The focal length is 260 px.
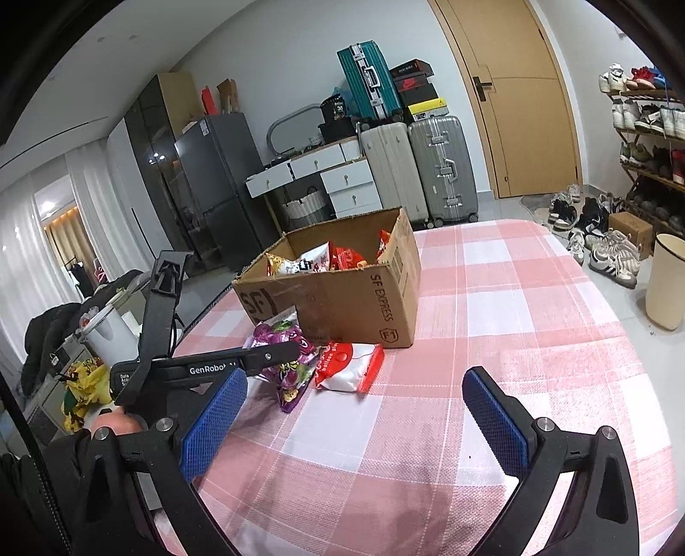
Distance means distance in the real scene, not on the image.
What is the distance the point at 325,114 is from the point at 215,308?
1.971 m

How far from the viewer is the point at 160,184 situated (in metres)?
2.380

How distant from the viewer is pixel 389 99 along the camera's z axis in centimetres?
163.9

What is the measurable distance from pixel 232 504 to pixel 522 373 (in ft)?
1.053

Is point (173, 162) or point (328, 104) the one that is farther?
point (173, 162)

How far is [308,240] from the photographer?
1.527 feet

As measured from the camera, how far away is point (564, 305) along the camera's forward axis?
0.851 feet

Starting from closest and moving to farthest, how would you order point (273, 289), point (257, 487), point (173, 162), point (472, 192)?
point (257, 487)
point (273, 289)
point (472, 192)
point (173, 162)

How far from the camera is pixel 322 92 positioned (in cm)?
202.2

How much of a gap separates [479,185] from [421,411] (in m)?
2.643

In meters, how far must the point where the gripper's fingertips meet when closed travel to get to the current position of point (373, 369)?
0.160

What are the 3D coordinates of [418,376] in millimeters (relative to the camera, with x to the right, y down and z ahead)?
(68, 86, 266)

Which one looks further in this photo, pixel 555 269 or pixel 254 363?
pixel 555 269

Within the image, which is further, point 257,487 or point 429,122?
point 429,122

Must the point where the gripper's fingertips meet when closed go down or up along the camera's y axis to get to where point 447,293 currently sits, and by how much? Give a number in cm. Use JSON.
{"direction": "up", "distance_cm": 4.0}

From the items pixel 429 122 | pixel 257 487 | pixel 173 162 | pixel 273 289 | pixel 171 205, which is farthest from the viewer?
pixel 171 205

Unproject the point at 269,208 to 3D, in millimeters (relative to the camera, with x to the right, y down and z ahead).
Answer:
(-857, -878, 2443)

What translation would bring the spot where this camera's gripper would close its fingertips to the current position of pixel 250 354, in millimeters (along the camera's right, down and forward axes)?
(-90, 14, 80)

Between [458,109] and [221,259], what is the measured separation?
307.4cm

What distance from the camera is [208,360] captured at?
0.194m

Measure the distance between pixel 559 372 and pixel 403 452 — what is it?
6.79 inches

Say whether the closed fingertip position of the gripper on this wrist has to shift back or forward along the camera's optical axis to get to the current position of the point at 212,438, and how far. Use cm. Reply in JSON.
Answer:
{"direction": "back", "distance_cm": 5.7}

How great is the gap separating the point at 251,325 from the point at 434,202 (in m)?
1.883

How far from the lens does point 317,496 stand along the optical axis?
0.589ft

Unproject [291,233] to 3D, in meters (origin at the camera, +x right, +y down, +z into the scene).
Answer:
(-0.117, -0.115, 0.470)

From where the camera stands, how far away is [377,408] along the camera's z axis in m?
0.249

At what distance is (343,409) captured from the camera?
260 mm
